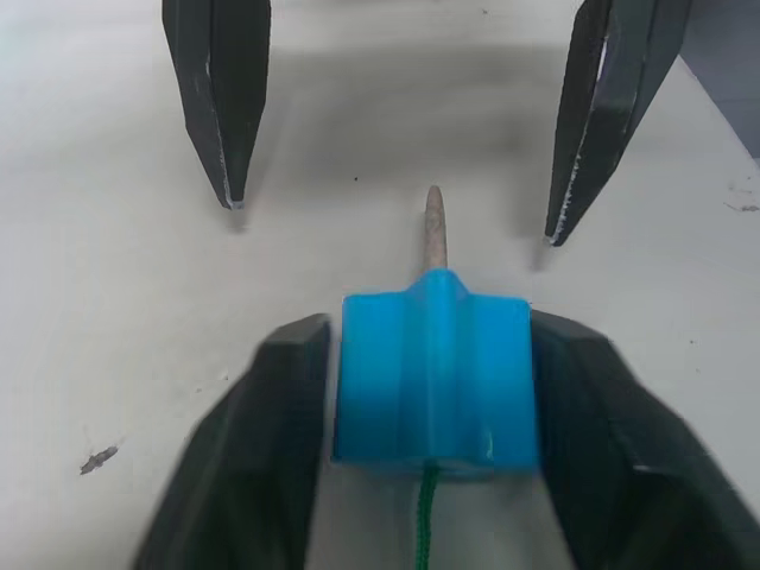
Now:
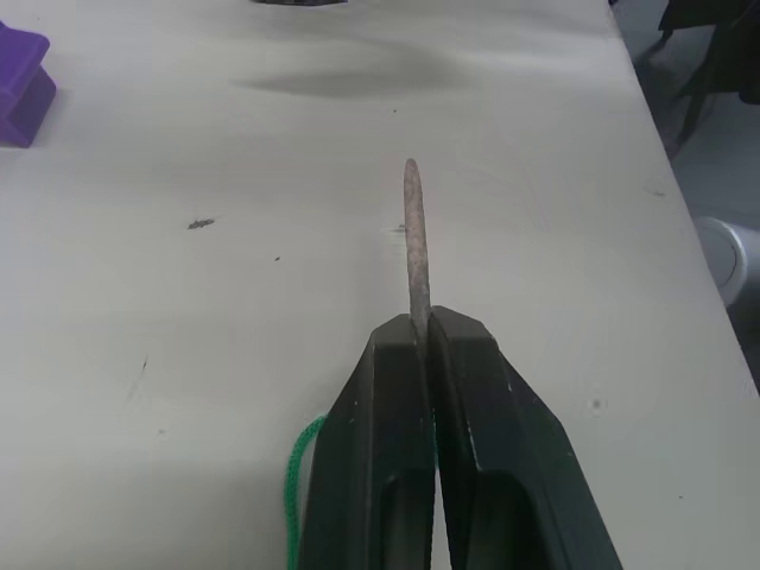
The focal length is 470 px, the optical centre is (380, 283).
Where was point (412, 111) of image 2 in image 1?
[370, 171]
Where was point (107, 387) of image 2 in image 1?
out of view
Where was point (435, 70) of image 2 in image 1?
[388, 97]
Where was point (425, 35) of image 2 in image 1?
[363, 45]
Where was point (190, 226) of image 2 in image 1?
[83, 468]
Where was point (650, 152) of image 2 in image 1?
[714, 141]
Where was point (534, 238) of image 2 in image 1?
hidden
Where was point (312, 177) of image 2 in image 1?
[249, 325]
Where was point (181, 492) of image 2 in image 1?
out of view
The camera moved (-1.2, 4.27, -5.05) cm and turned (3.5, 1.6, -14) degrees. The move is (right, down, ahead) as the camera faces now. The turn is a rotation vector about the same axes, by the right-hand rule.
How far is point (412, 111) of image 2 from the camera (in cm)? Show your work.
Same point in image 1: (370, 171)
Lens distortion: small
Corrected for the turn = (370, 171) rotated by (-3.5, -1.6, 14) degrees = (381, 200)
Parallax in y = 200 - 111 = 89 px
Pixels from centre = 200 - 283 = -83 px
Depth = (focal length * move down - pixels from centre * move ahead) / parallax = (470 * 4.27 - (-83) * (-5.05)) / 89 = (2006.9 - 419.15) / 89 = 1587.75 / 89 = 17.8 cm
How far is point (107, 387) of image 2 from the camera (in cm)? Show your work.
Same point in image 1: out of view, so can't triangulate
Depth ~ 11.1 cm
